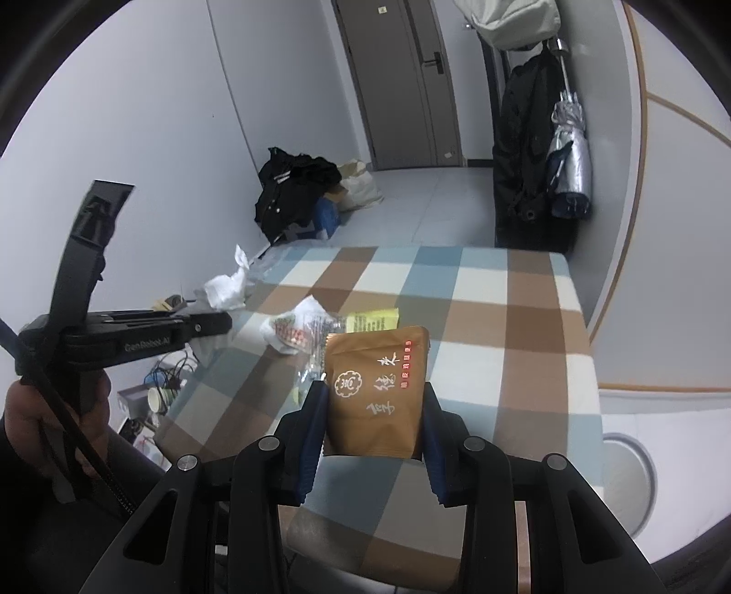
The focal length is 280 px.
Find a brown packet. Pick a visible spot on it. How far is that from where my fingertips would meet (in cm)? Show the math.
Where the fingertips would meet: at (375, 393), depth: about 12.9 cm
Brown packet: at (377, 372), depth: about 10.6 cm
Ahead = object depth - fingertip depth = 10.6 - 12.9 = -2.3 cm
Right of the fingertips: about 0.1 cm
Down from the fingertips: about -1.5 cm
Total distance = sqrt(ahead^2 + right^2 + down^2) = sqrt((-2.3)^2 + 0.1^2 + (-1.5)^2) = 2.7 cm
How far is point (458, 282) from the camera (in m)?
0.32
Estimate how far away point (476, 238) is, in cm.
119.4
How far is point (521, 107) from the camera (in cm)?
32.2
